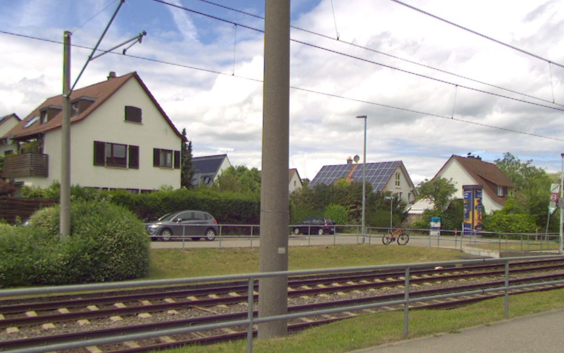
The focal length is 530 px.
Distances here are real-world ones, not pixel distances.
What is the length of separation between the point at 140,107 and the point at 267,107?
28979 millimetres

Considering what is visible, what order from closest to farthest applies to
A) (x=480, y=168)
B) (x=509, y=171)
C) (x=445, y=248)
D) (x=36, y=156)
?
(x=445, y=248)
(x=36, y=156)
(x=480, y=168)
(x=509, y=171)

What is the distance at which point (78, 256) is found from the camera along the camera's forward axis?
14.6 m

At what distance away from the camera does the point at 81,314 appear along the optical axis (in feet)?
33.7

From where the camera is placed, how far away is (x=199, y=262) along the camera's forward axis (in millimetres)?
19076

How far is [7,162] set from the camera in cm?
3044

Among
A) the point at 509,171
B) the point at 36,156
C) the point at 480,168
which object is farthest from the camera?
the point at 509,171

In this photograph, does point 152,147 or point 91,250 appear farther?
point 152,147

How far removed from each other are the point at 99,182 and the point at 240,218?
29.4 feet

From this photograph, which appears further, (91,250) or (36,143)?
(36,143)

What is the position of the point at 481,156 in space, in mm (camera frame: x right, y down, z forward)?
(24184, -2247, 65785)

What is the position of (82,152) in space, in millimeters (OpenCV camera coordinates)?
(-11989, -1407, 31106)

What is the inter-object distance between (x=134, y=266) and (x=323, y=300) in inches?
246

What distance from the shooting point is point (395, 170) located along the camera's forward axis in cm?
7357

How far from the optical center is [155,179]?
3506cm

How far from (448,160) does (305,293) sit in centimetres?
4879

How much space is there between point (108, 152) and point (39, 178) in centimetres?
793

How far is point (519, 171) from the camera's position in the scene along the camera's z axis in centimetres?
7438

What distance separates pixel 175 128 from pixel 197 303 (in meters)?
25.8

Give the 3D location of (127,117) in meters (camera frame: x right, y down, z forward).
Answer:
(-9.97, -3.65, 33.60)

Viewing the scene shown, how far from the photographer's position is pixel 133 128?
3391cm

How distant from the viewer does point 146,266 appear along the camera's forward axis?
16285mm
